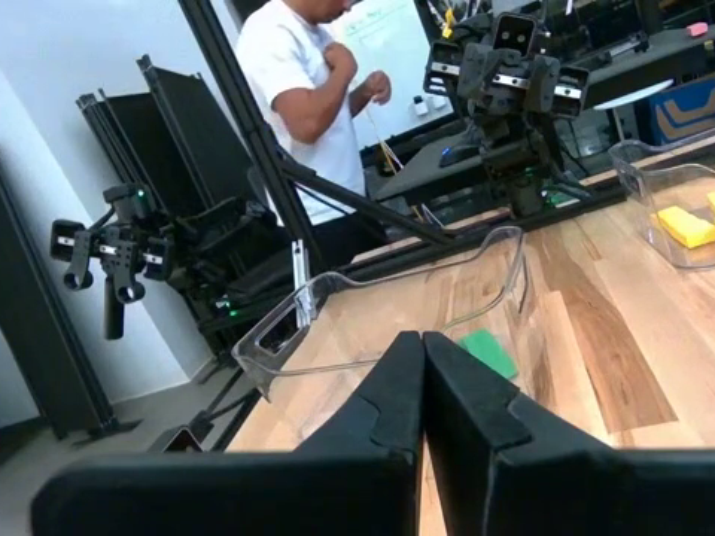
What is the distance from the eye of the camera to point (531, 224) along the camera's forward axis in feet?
2.37

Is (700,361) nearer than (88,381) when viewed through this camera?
Yes

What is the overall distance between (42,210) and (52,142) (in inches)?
14.93

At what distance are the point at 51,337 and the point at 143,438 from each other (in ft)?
2.68

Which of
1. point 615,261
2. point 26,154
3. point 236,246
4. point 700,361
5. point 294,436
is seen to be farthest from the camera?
point 26,154

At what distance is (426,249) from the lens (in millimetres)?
792

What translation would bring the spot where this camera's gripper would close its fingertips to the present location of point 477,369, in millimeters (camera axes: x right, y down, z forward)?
(5, -1, -26)

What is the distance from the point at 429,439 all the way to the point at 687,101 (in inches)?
120.03

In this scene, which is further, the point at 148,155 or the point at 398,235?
the point at 148,155

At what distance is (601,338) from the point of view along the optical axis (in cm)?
40.9

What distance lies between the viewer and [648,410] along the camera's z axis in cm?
31.6

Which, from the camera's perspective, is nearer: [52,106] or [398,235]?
[398,235]

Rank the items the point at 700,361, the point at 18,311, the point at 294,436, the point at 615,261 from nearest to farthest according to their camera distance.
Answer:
the point at 700,361 → the point at 294,436 → the point at 615,261 → the point at 18,311

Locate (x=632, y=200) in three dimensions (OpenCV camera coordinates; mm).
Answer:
(392, -97, 667)

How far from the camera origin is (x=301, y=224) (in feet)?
2.65

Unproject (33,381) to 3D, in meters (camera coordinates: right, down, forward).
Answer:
(-1.930, 0.680, 2.956)

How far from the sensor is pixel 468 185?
1.15 metres

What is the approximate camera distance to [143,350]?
3098 millimetres

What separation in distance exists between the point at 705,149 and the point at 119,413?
3.44 meters

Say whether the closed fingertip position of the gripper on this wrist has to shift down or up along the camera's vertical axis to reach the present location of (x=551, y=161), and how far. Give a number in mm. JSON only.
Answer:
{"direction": "up", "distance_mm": 181}

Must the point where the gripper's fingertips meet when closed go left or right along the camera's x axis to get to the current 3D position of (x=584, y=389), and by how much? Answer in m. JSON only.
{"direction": "right", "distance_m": 0.159}

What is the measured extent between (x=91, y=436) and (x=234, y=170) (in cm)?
185.1

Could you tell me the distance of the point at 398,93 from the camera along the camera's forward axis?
3.46m

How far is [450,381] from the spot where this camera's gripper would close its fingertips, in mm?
30

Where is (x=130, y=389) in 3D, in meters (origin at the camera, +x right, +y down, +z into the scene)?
(-1.476, 0.791, 3.208)

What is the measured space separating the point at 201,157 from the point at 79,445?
5.997 feet

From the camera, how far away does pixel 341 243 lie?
37.89 inches
